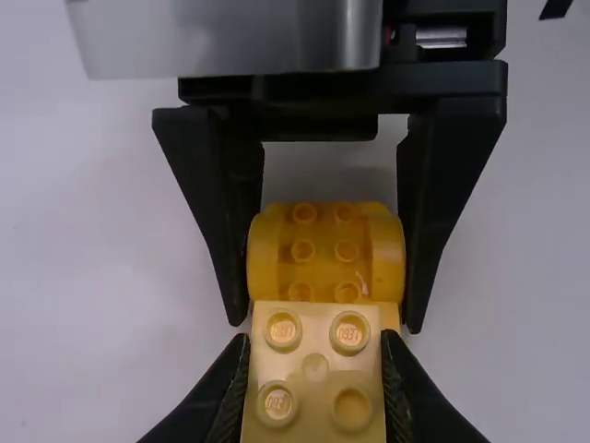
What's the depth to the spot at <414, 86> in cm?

10 cm

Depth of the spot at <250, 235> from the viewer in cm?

13 cm

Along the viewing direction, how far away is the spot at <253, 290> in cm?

13 cm

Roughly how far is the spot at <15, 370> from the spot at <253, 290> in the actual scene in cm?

11 cm

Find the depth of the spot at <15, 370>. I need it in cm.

14 cm

